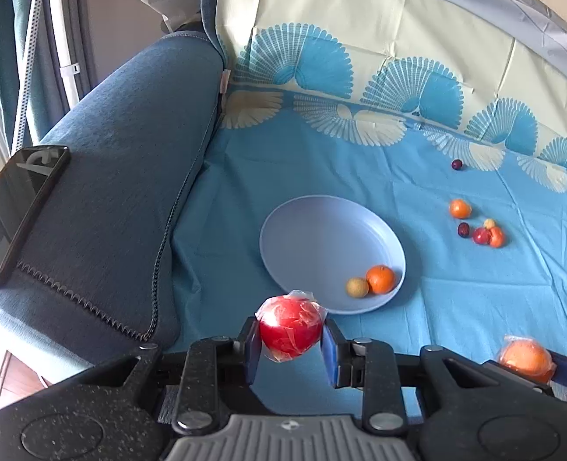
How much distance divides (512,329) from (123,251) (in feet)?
1.695

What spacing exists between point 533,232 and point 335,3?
2.114 feet

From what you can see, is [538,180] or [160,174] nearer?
[160,174]

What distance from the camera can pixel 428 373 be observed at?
0.079m

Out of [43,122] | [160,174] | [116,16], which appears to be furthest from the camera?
[116,16]

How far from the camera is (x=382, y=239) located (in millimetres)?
456

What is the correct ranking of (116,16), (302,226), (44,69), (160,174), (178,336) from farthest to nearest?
(116,16), (44,69), (302,226), (160,174), (178,336)

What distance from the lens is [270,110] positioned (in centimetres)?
69.8

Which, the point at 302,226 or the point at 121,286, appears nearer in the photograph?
the point at 121,286

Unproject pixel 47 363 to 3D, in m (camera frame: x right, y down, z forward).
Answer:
(-0.227, 0.123, 0.231)

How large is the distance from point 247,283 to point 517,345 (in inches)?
11.93

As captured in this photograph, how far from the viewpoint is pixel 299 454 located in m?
0.049

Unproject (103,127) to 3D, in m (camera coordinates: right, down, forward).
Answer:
(-0.207, -0.121, 0.322)

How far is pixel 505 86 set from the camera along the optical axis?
2.121 feet

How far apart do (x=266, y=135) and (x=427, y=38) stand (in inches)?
17.47

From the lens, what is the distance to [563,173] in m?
0.726

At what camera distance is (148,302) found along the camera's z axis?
0.956 feet

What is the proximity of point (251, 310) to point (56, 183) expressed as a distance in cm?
25.2

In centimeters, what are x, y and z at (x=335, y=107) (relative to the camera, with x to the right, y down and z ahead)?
(11.9, -28.7, 71.3)

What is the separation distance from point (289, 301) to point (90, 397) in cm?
9.9

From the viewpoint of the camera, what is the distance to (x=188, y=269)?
0.378 m

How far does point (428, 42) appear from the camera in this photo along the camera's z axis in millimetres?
608

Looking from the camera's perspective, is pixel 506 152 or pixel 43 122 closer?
pixel 43 122
